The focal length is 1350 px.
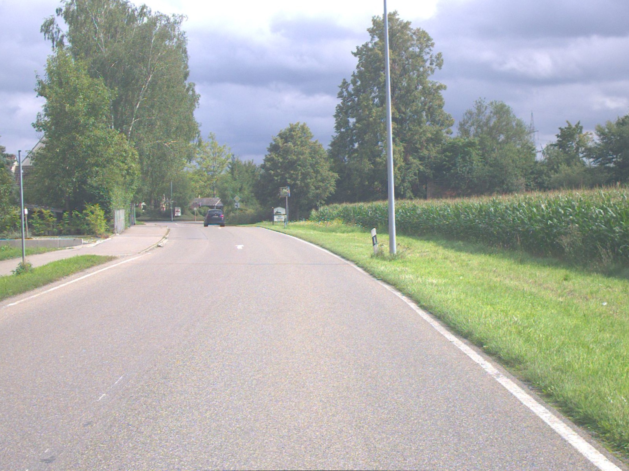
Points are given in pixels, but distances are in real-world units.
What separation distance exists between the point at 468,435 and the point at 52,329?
363 inches

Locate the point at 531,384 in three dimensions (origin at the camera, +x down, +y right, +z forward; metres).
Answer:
(1.26, 1.83, 11.41)

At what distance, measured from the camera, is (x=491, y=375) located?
39.5 feet

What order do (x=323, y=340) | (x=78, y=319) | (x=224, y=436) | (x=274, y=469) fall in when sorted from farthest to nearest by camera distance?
(x=78, y=319), (x=323, y=340), (x=224, y=436), (x=274, y=469)

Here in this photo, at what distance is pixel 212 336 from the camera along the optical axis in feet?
51.0

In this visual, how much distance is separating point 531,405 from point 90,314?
10.2 m

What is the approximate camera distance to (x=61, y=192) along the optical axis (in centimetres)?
7215

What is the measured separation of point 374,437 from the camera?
28.6ft

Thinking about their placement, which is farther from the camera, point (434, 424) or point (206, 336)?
point (206, 336)

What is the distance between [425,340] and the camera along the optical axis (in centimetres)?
1508

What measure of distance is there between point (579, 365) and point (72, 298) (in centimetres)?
1310

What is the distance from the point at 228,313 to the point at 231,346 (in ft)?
15.0

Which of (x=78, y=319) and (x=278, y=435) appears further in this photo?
(x=78, y=319)

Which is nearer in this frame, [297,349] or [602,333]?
[297,349]

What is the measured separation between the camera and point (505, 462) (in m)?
7.91

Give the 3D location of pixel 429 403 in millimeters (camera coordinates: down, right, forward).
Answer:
(1275, 882, 10289)

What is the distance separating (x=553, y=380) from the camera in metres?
11.1

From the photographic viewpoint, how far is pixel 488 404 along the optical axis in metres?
10.3

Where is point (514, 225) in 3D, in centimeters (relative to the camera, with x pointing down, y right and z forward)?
(-38, 735, 4948)

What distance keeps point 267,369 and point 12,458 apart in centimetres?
445

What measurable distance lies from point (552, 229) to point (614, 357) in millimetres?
31036

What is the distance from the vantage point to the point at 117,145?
7680 centimetres

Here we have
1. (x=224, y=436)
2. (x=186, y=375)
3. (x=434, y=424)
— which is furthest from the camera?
(x=186, y=375)
